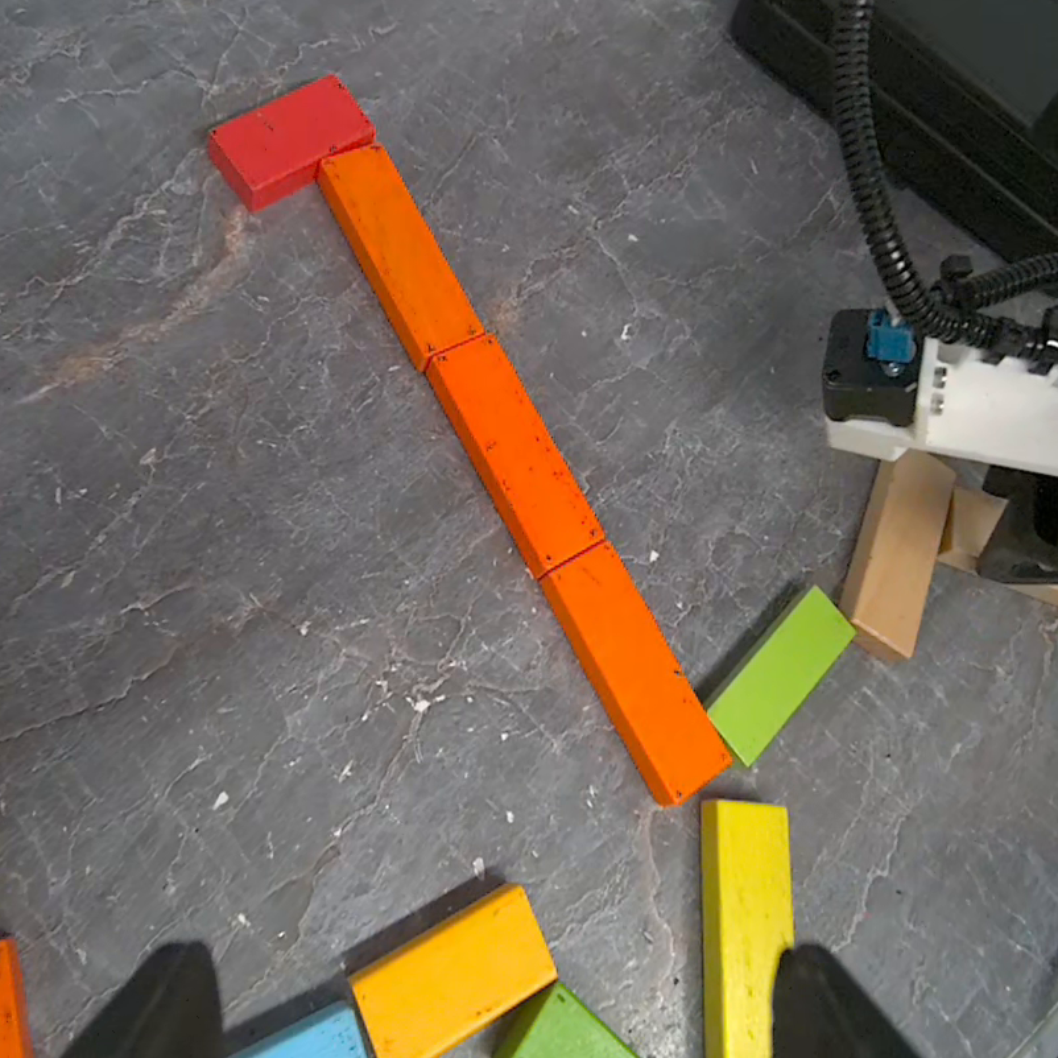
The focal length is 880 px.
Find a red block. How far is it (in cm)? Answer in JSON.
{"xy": [269, 148], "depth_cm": 34.9}
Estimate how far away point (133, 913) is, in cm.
26.7
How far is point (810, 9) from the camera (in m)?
0.425
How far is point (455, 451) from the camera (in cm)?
34.5
